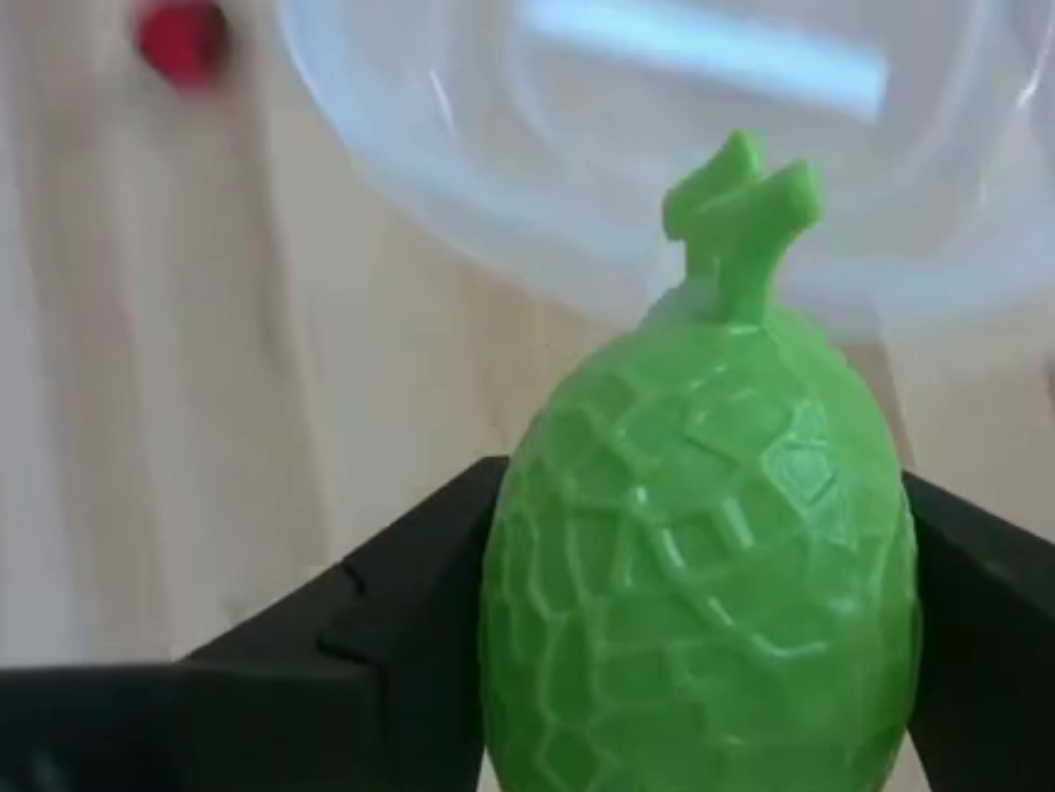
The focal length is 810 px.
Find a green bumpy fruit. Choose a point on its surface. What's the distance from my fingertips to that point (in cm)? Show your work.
Where the fingertips would meet: pixel (702, 493), depth ≈ 10.9 cm
Green bumpy fruit: pixel (703, 616), depth ≈ 7.6 cm
Ahead = object depth - fingertip depth = 7.6 - 10.9 = -3.3 cm
Right of the fingertips ≈ -0.3 cm
Down from the fingertips ≈ 0.6 cm
Straight-line distance = sqrt(ahead^2 + right^2 + down^2) = sqrt((-3.3)^2 + (-0.3)^2 + 0.6^2) = 3.4 cm
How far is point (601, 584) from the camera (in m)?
0.078
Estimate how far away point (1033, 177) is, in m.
0.171
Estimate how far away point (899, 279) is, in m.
0.146
